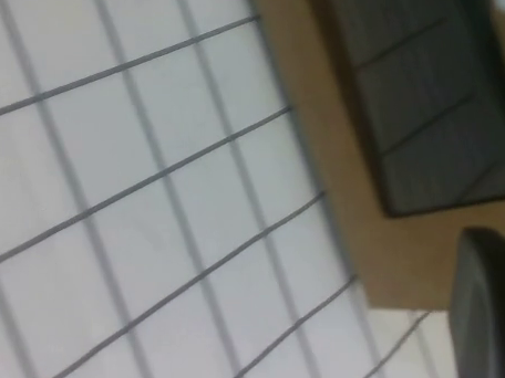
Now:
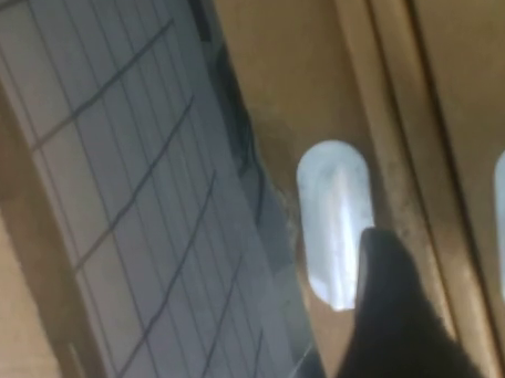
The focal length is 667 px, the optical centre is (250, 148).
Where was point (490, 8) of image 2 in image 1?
out of view
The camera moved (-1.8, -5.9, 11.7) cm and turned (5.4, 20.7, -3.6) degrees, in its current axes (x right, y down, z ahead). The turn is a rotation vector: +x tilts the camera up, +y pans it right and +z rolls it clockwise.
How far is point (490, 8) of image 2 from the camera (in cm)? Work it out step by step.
Match in image 1: out of view, so can't triangulate
Depth by eye ~ 12.7 cm
